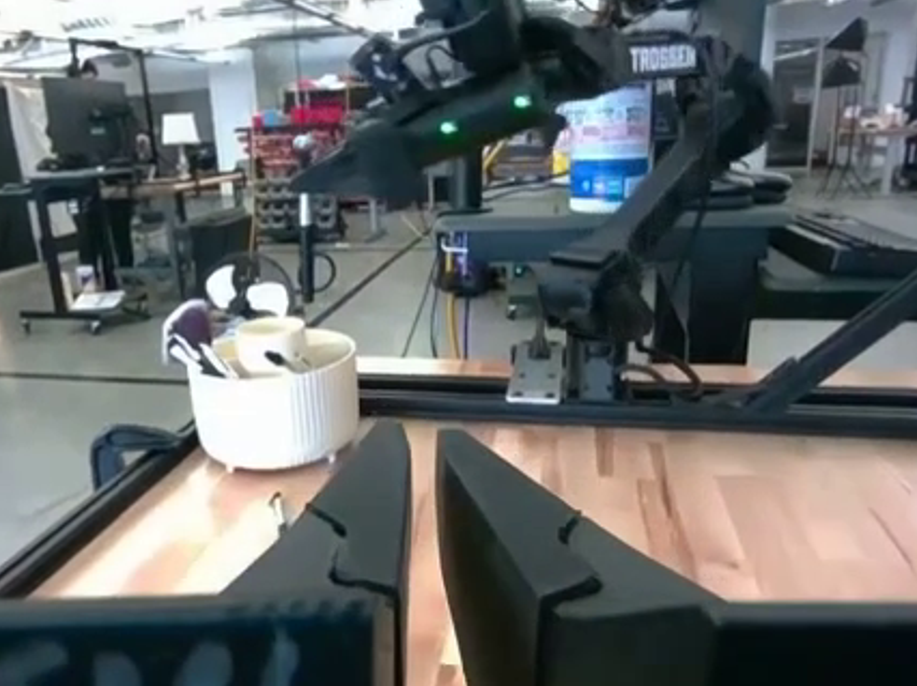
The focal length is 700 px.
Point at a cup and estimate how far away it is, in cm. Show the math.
Position in the image: (265, 336)
Endpoints: (238, 349), (304, 343)
Apparent span = √((304 - 238)² + (349 - 343)²) = 66 px
Actual span ≈ 5.6 cm
Distance = focal length × actual span / apparent span = 700 × 5.6 / 66 = 59.4 cm
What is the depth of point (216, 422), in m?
0.58
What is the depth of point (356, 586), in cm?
6.0
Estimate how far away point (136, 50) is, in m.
4.98
